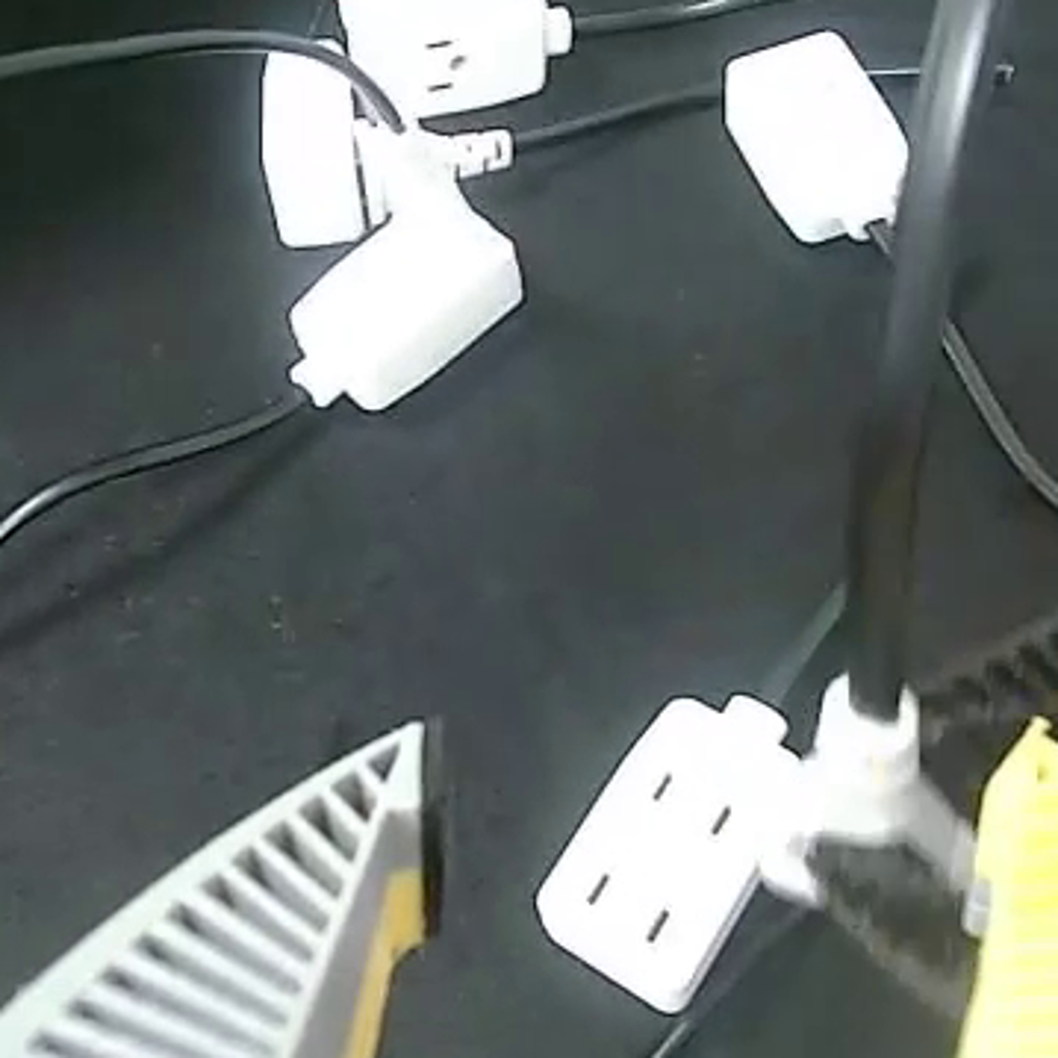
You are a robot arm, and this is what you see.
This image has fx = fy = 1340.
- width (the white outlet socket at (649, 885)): 1.2 in
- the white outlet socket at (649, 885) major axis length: 2.2 in
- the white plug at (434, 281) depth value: 11.4 in
